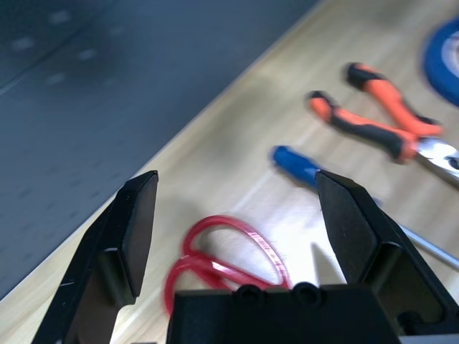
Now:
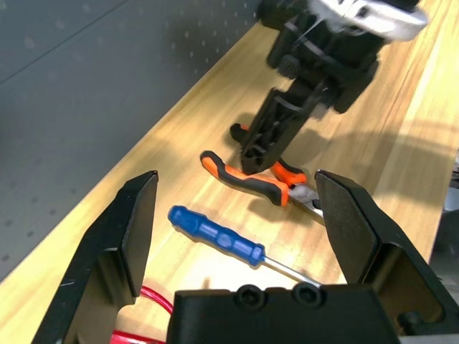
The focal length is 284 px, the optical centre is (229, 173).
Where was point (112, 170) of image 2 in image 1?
[211, 104]
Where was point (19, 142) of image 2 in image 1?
[135, 59]
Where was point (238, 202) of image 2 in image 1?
[349, 150]
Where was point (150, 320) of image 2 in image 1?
[245, 257]
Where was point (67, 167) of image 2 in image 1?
[173, 94]
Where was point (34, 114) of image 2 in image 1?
[151, 29]
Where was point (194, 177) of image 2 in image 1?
[298, 119]
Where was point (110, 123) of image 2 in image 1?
[216, 51]
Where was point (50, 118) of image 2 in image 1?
[164, 37]
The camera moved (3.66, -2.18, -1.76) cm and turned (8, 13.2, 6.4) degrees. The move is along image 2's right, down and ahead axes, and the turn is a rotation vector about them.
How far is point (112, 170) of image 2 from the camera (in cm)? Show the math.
In image 1: (211, 104)
Lens distortion: small
Without the rotation = (211, 104) rotated by (-8, -13.2, -6.4) degrees = (139, 149)
Parallax in x = 139 - 112 = 27 px
Pixels from centre = 139 - 229 = -90 px
Depth = (focal length * move right - pixels from centre * move ahead) / parallax = (284 * 3.66 - (-90) * (-1.76)) / 27 = (1039.44 - 158.4) / 27 = 881.04 / 27 = 32.6 cm
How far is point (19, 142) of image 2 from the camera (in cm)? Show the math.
In image 1: (135, 59)
Lens distortion: small
Without the rotation = (135, 59) rotated by (-8, -13.2, -6.4) degrees = (50, 108)
Parallax in y = 108 - 142 = -34 px
Pixels from centre = 108 - 173 = -65 px
Depth = (focal length * move down - pixels from centre * move ahead) / parallax = (284 * (-2.18) - (-65) * (-1.76)) / (-34) = (-619.12 - 114.4) / (-34) = -733.52 / (-34) = 21.6 cm
